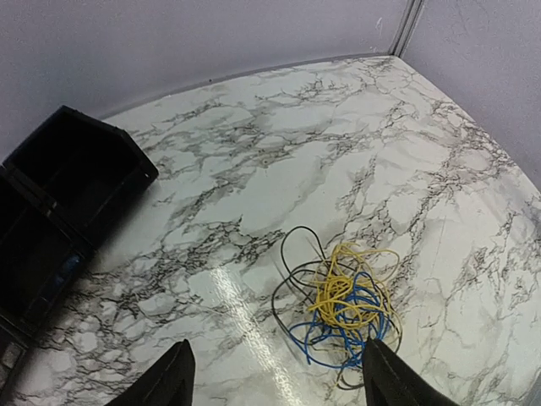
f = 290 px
Input: Turning the picture 90 degrees anticlockwise into portrait, which half would hold the black two-part bin @ <70, 181>, the bottom or top?
Output: bottom
Input: If this photo were rotated 180 degrees, which side would the black two-part bin @ <70, 181> be on, left or right?
Output: right
Input: Say someone nudges the black compartment bin @ <81, 165> straight toward the middle of the picture. Would it slide left or right?
Output: right
